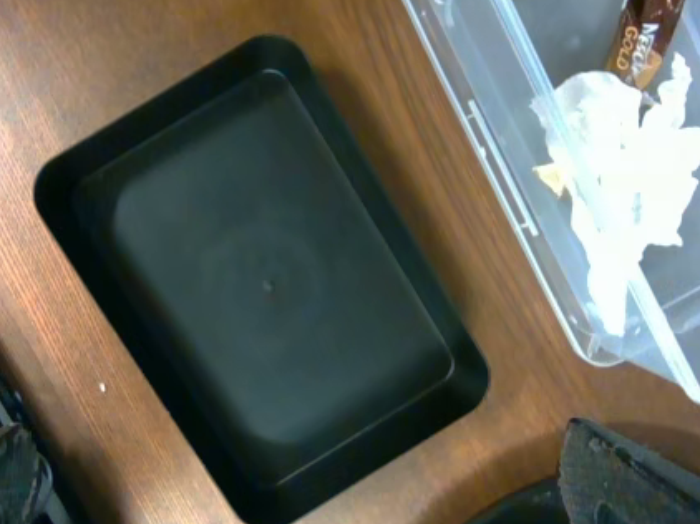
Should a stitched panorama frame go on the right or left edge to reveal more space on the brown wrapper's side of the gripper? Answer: right
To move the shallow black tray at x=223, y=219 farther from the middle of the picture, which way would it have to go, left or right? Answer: left
